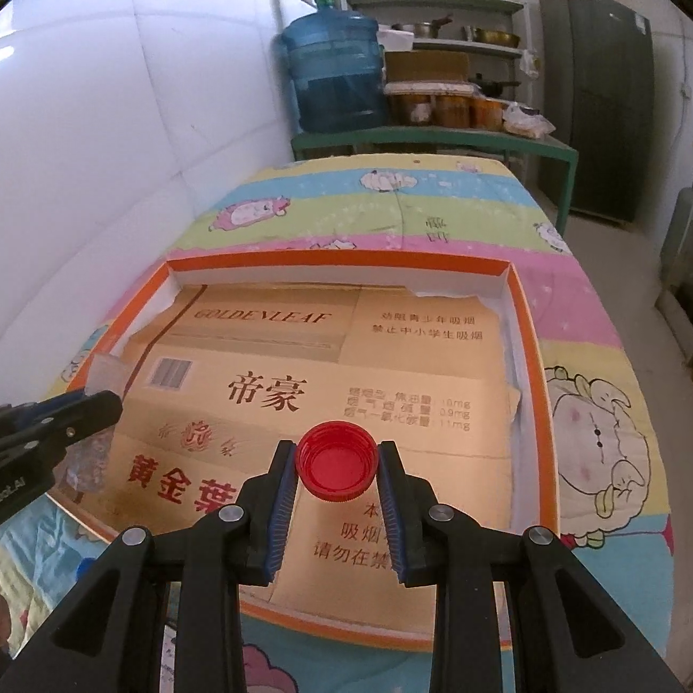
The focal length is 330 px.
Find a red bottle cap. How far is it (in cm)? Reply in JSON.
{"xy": [335, 456], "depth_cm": 12.0}
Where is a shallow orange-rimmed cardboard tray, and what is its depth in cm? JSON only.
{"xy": [352, 602], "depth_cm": 11.4}
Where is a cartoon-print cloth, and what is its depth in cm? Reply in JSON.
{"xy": [459, 205], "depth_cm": 34.5}
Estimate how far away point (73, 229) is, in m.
0.245
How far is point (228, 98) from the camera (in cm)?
45.4
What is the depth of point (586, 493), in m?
0.126
